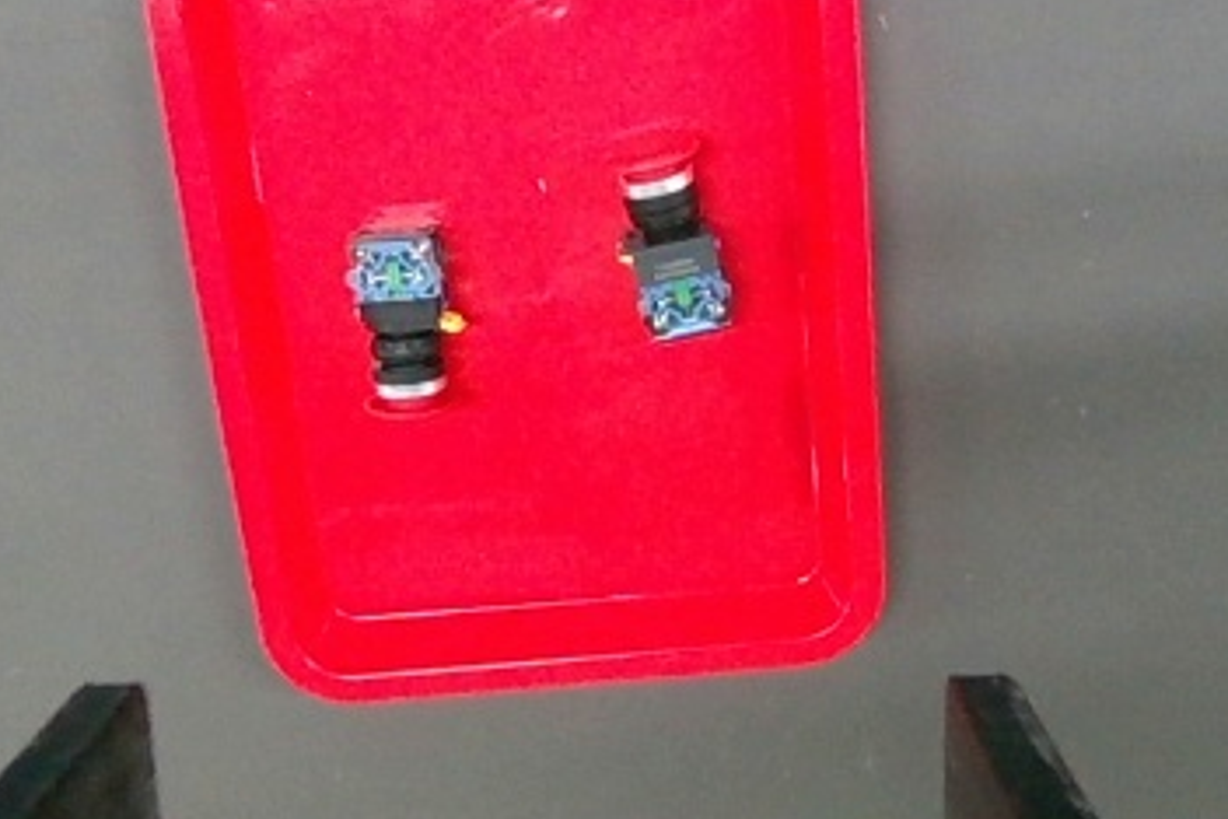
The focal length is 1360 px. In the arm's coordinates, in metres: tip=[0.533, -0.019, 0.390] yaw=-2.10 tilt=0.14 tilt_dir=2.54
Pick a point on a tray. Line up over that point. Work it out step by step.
Tray: pixel (267, 554)
Going straight down, the gripper lands at: (622, 202)
Gap right in the picture: about -0.153 m
Gap up in the picture: about -0.150 m
Picture right, in the arm's axes = (cos(yaw), sin(yaw)) = (cos(-2.10), sin(-2.10)) = (-0.505, -0.863)
Picture up, in the arm's axes = (-sin(yaw), cos(yaw)) = (0.863, -0.505)
Move = gap right * picture right + gap up * picture up = -0.153 * (-0.505, -0.863) + (-0.150) * (0.863, -0.505) = (-0.052, 0.208) m
Goal = tip + move = (0.533, -0.019) + (-0.052, 0.208) = (0.481, 0.189) m
Length of the move = sqrt((-0.052)^2 + 0.208^2) = 0.214 m
Lined up before the move (within 0.02 m)? 0.214 >= 0.02, so no
